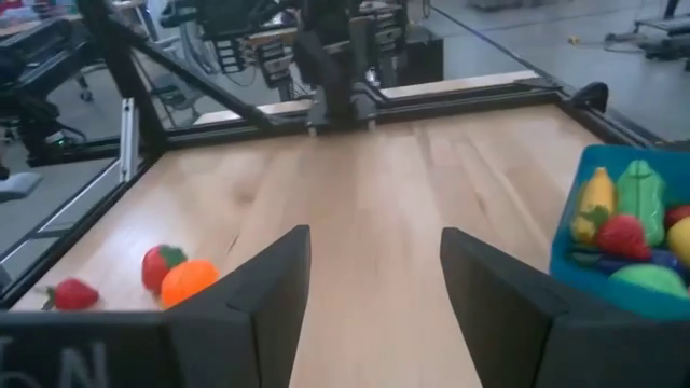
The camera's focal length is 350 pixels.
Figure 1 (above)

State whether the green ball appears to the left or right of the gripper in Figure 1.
Right.
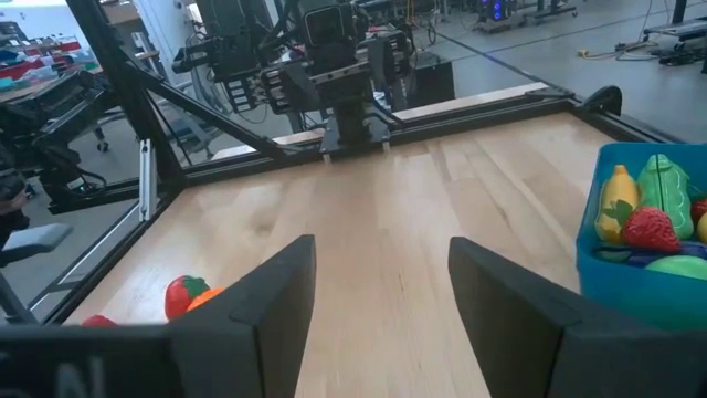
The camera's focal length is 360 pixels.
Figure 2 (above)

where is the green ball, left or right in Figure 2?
Right.
